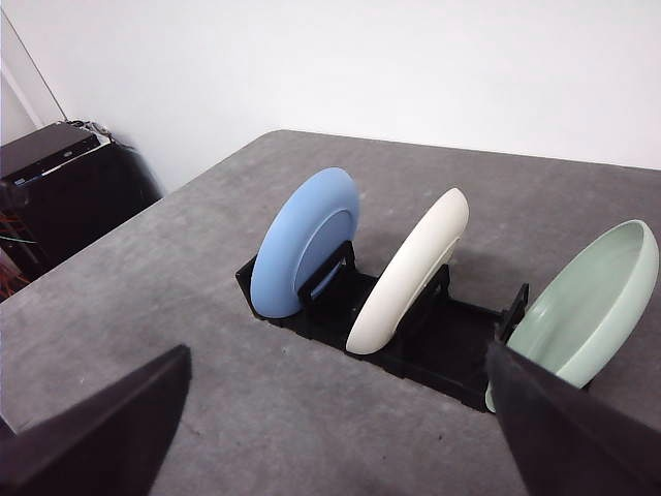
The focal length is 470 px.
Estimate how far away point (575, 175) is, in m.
0.71
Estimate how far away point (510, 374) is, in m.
0.11
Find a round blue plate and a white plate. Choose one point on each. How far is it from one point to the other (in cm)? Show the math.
Round blue plate: at (317, 219), depth ≈ 49.1 cm
White plate: at (428, 247), depth ≈ 39.2 cm
Offset in the image plane ≈ 10.2 cm
Depth offset = 49.1 − 39.2 = 9.9 cm
Straight-line distance = √(offset in the image plane² + depth offset²) = √(10.2² + 9.9²) = 14.2 cm
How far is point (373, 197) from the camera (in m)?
0.80
